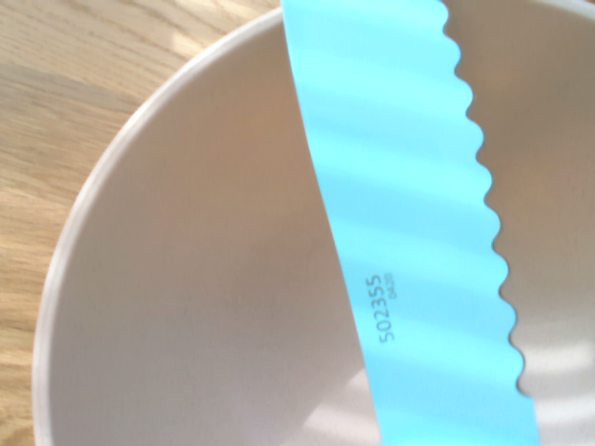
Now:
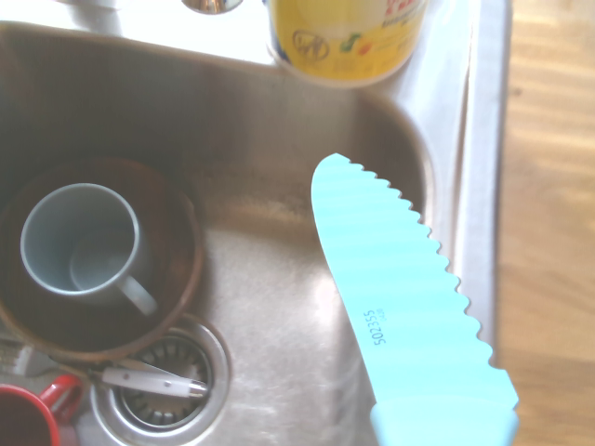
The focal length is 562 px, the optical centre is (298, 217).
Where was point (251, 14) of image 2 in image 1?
out of view
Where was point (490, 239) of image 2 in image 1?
out of view
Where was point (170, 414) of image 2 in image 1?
out of view
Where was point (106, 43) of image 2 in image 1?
out of view
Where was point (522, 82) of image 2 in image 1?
out of view
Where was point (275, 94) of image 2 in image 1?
out of view
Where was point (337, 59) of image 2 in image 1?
out of view
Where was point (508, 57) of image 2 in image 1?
out of view
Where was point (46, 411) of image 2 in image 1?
out of view
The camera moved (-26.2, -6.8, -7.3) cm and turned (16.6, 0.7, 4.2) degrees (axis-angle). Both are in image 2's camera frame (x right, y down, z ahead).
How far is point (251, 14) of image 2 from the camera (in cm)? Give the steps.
Match in image 1: out of view, so can't triangulate
Depth ≈ 37.9 cm
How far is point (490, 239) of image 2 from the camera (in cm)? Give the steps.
Match in image 1: out of view, so can't triangulate
Depth ≈ 32.7 cm
